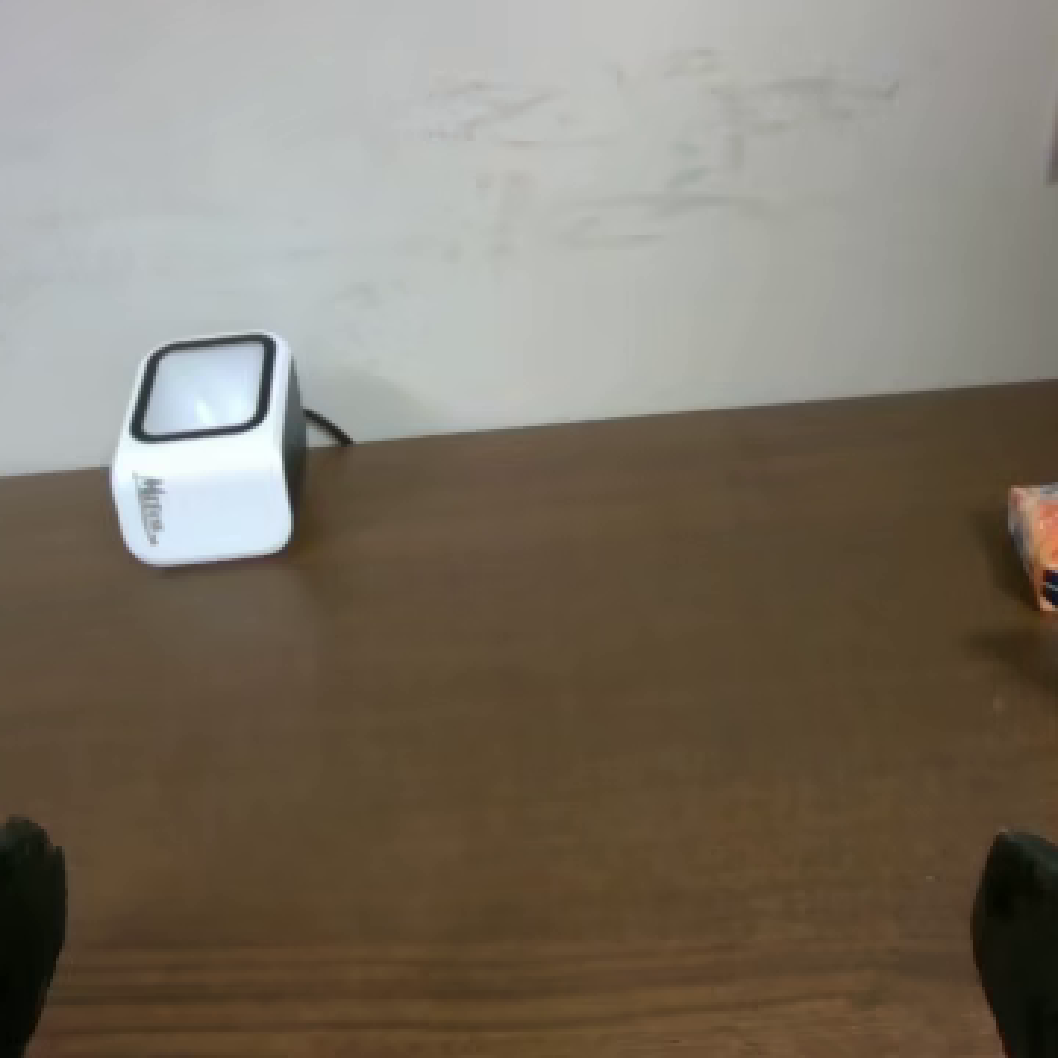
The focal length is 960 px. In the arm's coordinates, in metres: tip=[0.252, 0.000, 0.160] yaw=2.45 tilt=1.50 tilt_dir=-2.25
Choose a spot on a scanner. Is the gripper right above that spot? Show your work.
Scanner: at (210, 445)
Where the gripper would land: below the image
Gap right in the image ≈ -0.172 m
Gap up in the image ≈ 0.379 m
Image right, in the arm's axes = (cos(yaw), sin(yaw)) = (cos(2.45), sin(2.45)) = (-0.770, 0.638)
Image up, in the arm's axes = (-sin(yaw), cos(yaw)) = (-0.638, -0.770)
Move = gap right × image right + gap up × image up = -0.172 × (-0.770, 0.638) + 0.379 × (-0.638, -0.770) = (-0.109, -0.402) m
New position = tip + move = (0.252, 0.000) + (-0.109, -0.402) = (0.143, -0.402) m
Distance to move = √((-0.109)² + (-0.402)²) = 0.417 m
Lined up (within 0.02 m)? 0.417 ≥ 0.02, so no
